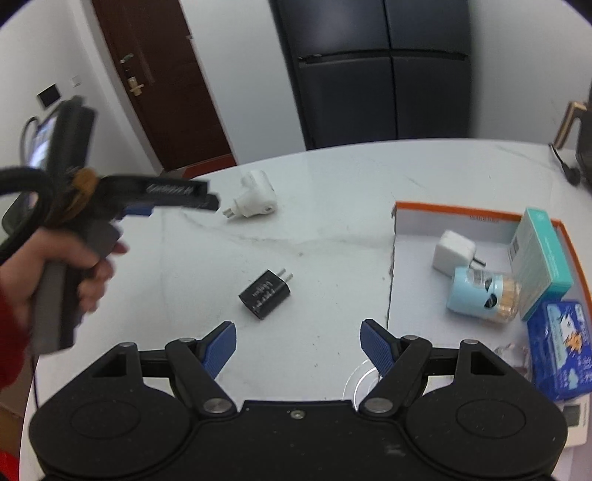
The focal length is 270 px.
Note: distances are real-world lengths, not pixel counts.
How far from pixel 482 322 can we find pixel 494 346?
2.9 centimetres

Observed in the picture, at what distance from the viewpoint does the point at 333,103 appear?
1.09m

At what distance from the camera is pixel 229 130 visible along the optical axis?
116.4 centimetres

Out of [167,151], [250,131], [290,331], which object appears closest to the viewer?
[290,331]

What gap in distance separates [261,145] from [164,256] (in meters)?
0.99

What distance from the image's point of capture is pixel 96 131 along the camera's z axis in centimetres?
149.4

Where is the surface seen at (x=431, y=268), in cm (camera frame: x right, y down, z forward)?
(14.8, 0.9, 28.2)

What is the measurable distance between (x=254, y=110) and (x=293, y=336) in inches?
44.27

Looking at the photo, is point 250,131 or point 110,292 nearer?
point 110,292

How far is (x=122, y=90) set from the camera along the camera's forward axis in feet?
5.34

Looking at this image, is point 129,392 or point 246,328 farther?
point 246,328

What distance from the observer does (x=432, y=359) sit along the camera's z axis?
8.2 cm

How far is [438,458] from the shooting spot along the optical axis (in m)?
0.04

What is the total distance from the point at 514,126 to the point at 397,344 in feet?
4.11

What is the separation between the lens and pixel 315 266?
0.32 m

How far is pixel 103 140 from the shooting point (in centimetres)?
157.8

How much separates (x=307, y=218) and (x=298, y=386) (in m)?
0.23

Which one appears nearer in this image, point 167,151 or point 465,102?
point 465,102

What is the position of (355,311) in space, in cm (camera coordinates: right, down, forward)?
(5.9, 5.2, 27.4)

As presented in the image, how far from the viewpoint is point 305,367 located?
0.808 ft

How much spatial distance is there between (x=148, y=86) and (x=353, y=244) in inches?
91.19

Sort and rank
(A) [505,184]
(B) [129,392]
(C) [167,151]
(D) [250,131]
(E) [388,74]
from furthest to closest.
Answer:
(C) [167,151] → (D) [250,131] → (E) [388,74] → (A) [505,184] → (B) [129,392]

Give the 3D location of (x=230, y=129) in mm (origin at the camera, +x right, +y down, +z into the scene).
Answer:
(-309, -608, 1160)
